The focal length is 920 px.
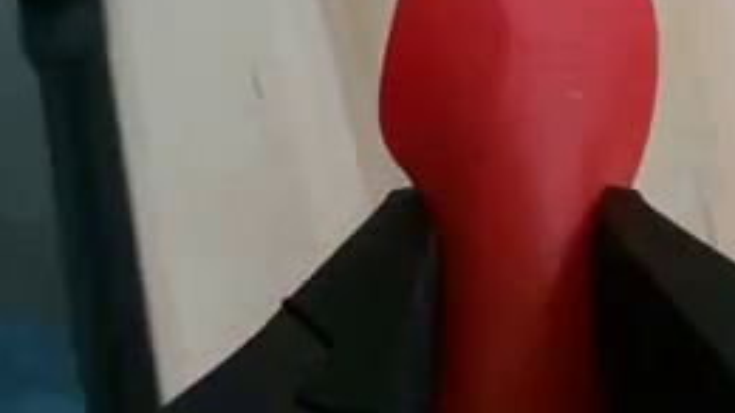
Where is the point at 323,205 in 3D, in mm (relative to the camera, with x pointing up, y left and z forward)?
(1, 13, 293)

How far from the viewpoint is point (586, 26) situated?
10.1cm

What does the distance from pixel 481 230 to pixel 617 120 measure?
2.0cm

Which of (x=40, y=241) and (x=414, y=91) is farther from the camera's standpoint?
(x=40, y=241)

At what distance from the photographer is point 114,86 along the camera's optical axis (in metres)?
0.29

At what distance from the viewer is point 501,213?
3.82 inches

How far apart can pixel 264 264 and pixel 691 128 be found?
156mm

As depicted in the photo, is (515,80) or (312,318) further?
(515,80)

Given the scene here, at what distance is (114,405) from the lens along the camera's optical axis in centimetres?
27.4

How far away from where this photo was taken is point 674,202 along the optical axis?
1.026 ft

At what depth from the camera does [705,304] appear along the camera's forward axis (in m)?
0.08

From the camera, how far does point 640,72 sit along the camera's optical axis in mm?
103

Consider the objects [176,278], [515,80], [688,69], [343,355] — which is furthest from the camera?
[688,69]

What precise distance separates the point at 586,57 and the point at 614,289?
26 millimetres

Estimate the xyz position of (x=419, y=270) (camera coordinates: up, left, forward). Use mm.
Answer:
(-6, -5, 85)

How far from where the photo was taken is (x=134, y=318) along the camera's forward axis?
0.914 ft

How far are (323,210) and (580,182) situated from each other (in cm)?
19.8

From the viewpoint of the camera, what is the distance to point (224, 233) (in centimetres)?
28.6

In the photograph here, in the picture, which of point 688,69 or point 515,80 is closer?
point 515,80

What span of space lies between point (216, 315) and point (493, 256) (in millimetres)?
196

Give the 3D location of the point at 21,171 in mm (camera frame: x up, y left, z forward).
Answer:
(42, 379, 1047)

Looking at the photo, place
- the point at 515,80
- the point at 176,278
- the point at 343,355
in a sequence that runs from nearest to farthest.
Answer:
the point at 343,355 < the point at 515,80 < the point at 176,278
